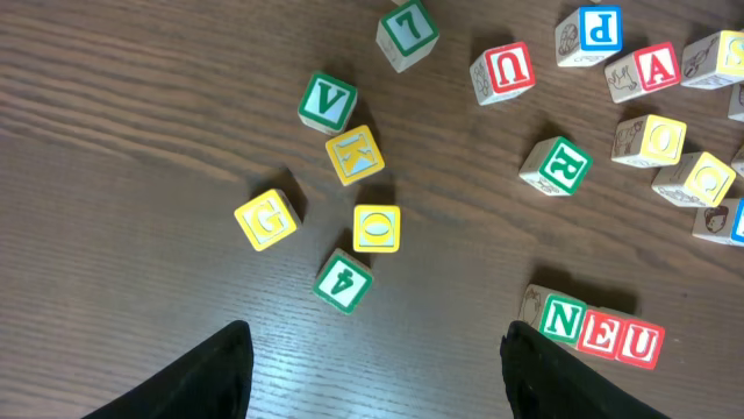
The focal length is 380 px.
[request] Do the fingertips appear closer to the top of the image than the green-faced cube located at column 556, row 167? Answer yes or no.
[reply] no
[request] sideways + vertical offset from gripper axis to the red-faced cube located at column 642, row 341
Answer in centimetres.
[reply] 18.6 cm right, 12.4 cm down
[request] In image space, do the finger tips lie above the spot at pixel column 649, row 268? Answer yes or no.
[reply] no
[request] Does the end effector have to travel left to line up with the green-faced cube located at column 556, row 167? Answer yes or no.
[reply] no
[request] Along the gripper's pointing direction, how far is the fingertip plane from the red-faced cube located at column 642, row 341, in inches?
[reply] 4.8 in
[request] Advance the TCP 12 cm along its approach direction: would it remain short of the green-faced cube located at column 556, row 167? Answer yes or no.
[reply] yes
